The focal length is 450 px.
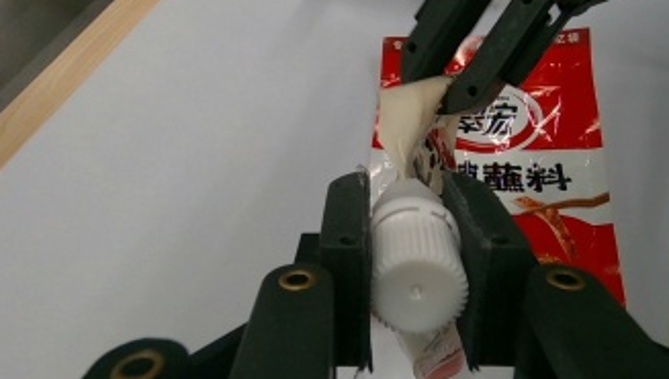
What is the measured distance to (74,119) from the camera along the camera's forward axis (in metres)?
0.40

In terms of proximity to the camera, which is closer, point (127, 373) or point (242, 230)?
point (127, 373)

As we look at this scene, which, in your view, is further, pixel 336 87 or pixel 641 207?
pixel 336 87

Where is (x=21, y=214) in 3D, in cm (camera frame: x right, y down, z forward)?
(-24.2, 1.9, 35.7)

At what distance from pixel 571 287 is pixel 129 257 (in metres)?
0.31

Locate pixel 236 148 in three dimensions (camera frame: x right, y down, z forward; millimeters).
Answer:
(-77, -32, 354)

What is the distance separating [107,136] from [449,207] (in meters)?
0.36

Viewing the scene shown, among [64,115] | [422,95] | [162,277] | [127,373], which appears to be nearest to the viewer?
[127,373]

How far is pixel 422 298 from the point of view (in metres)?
0.09

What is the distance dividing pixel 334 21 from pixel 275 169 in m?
0.17

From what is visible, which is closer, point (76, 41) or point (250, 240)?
point (250, 240)

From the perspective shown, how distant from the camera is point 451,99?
12.8 centimetres

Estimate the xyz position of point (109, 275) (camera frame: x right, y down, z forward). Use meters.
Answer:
(-0.155, 0.059, 0.315)

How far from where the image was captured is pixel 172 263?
12.23 inches

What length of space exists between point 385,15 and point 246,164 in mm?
191

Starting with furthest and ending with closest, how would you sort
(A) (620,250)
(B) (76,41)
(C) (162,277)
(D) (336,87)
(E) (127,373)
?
1. (B) (76,41)
2. (D) (336,87)
3. (C) (162,277)
4. (A) (620,250)
5. (E) (127,373)

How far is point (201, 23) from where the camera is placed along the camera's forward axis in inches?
17.52

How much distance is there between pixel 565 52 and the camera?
0.32 m

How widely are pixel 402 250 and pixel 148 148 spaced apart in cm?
33.2

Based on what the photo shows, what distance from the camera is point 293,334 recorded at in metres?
0.06

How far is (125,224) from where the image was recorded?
13.18 inches

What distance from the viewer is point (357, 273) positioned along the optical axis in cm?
7.9

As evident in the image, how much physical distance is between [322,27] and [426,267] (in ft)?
1.20
